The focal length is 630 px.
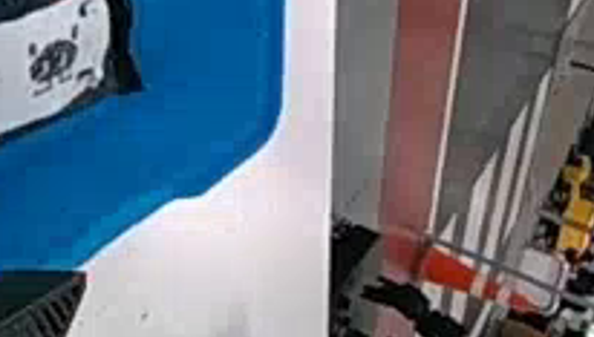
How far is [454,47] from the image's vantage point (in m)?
3.457

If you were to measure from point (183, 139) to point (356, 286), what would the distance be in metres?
1.880

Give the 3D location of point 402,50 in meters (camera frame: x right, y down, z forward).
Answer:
(0.476, -0.536, 2.775)

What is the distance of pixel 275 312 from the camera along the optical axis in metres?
0.646

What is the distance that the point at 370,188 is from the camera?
9.580 ft

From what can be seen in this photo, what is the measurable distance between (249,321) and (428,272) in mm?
3811

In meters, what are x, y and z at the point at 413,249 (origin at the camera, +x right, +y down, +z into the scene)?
(0.750, 0.510, 4.068)

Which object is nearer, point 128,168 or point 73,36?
point 73,36

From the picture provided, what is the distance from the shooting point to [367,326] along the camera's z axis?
92.87 inches

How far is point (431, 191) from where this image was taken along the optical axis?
3.964m

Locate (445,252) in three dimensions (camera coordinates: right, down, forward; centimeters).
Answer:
(101.2, 56.3, 431.6)

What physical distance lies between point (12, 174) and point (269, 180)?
27.2cm

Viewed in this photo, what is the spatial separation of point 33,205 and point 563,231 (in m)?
9.335

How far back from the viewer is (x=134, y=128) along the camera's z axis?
337 mm

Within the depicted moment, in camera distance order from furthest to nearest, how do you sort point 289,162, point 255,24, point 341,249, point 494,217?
1. point 494,217
2. point 341,249
3. point 289,162
4. point 255,24

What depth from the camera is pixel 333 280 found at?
2.083 m

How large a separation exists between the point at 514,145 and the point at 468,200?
1.326 metres

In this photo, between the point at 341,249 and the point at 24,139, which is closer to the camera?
the point at 24,139

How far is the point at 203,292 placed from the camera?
0.516m

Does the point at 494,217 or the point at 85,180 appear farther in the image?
the point at 494,217

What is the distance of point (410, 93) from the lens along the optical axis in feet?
10.061

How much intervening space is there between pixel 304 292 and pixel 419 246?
359.4 cm

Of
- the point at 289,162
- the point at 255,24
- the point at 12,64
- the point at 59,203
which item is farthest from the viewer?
the point at 289,162
